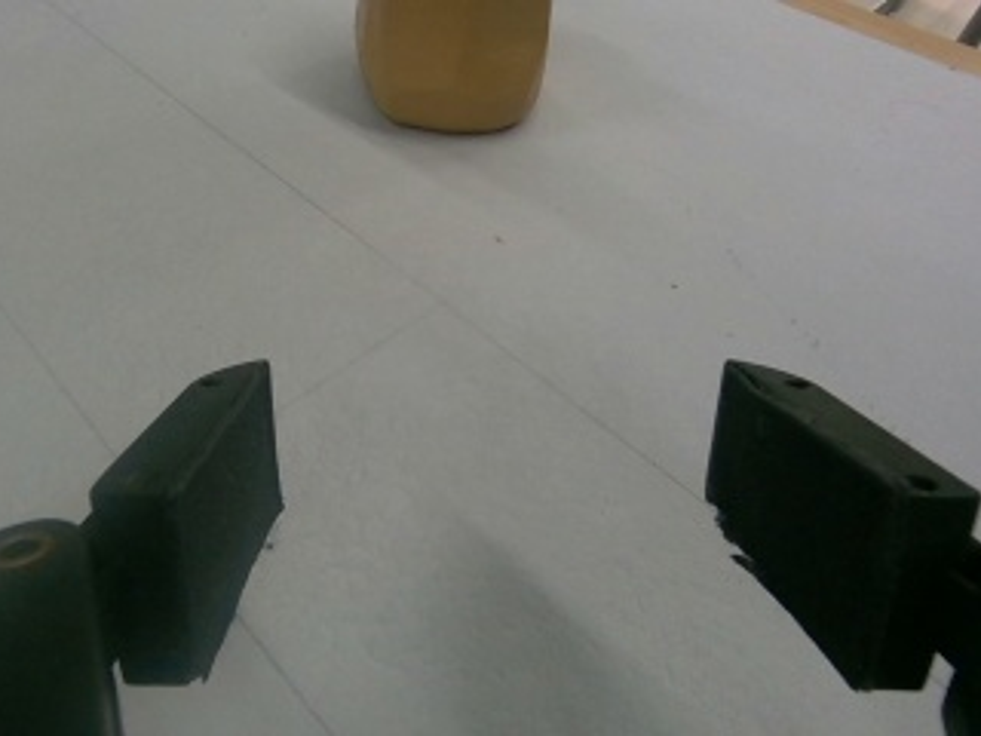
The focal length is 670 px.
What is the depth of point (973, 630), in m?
0.066
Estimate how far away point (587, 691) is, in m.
0.128
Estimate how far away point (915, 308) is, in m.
0.207
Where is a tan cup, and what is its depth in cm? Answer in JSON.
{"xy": [452, 53], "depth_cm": 22.4}
